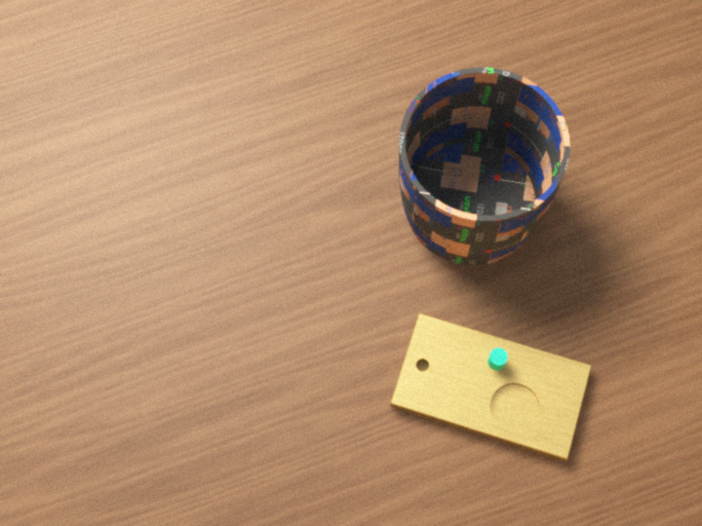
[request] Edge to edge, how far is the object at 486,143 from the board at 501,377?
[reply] Around 0.040m
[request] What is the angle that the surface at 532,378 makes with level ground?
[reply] Around 0°
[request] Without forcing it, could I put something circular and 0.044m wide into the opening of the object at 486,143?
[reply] Yes
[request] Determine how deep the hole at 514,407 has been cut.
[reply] Around 0.003m
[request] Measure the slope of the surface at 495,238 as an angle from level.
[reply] Around 89°
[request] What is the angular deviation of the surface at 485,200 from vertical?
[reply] Around 90°
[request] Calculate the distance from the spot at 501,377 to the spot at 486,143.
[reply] Around 0.159m
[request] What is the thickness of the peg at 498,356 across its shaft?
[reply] Around 0.011m
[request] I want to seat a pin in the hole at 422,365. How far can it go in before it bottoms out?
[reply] Around 0.009m
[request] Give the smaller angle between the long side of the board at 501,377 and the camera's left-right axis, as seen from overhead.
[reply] Around 18°
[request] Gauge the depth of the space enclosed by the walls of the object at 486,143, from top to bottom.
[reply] Around 0.084m
